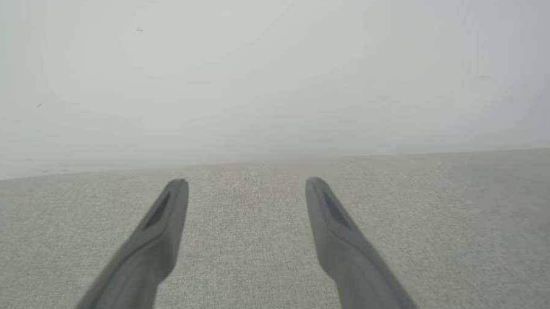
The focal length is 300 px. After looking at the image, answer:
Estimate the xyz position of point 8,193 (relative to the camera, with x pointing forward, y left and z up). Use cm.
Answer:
(34.5, 33.4, -4.9)

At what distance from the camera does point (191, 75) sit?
0.54m

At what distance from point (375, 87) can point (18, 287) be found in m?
0.59

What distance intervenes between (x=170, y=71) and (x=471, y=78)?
0.58m

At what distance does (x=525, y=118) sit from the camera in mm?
660

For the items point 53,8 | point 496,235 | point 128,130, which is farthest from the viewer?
point 128,130

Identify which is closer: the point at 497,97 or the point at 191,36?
the point at 191,36

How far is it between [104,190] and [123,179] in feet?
0.10

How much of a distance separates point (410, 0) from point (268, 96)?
296 mm

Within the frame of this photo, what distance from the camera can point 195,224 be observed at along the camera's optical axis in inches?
11.24

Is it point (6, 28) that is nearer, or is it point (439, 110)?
point (6, 28)

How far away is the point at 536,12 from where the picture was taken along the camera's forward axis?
0.56 m

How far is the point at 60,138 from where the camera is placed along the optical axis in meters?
0.56

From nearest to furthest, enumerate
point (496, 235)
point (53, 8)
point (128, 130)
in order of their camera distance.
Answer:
1. point (496, 235)
2. point (53, 8)
3. point (128, 130)

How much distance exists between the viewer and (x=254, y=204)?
1.041 ft

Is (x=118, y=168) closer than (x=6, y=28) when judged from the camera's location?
No

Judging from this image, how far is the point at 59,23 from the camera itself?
0.47 meters

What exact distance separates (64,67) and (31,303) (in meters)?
0.45

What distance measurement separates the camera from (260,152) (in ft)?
2.04

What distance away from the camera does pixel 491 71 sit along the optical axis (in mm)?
602

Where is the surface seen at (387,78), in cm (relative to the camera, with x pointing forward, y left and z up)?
(58.4, -21.5, 14.6)

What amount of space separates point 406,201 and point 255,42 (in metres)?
0.36

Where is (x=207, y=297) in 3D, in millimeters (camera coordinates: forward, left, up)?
(211, 49, -105)
